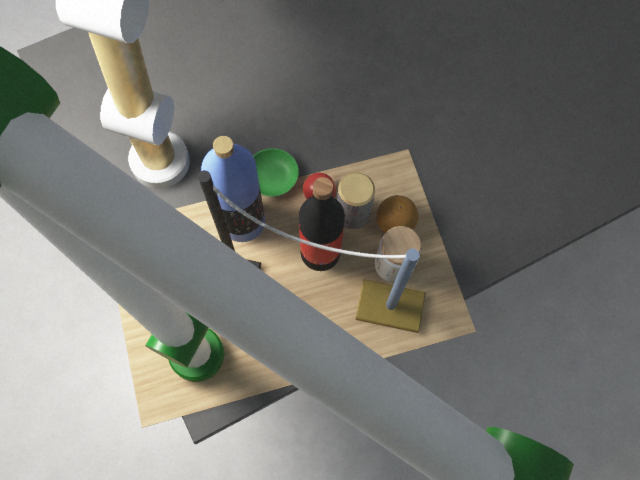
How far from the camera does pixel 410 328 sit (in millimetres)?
1232

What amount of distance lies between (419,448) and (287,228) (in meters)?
0.834

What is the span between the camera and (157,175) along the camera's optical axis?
131.2 cm

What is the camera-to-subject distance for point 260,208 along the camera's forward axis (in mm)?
1222

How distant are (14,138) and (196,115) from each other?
97.9cm

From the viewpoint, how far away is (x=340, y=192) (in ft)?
3.960

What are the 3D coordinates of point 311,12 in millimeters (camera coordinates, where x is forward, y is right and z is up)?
(1489, -19, 498)

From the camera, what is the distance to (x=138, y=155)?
1.288 m

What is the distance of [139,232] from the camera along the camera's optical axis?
458 millimetres

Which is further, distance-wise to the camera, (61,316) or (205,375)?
(61,316)

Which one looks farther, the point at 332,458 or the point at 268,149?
the point at 332,458

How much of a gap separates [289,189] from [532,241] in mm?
480

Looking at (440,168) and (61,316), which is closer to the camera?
(440,168)

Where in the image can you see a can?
[356,199]

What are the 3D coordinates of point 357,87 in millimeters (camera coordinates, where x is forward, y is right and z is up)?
(1425, 79, 320)

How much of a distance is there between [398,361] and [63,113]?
3.670ft

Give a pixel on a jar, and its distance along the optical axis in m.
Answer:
[395, 246], 1.177 m

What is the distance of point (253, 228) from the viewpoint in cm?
125.7

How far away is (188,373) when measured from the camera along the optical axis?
1180mm
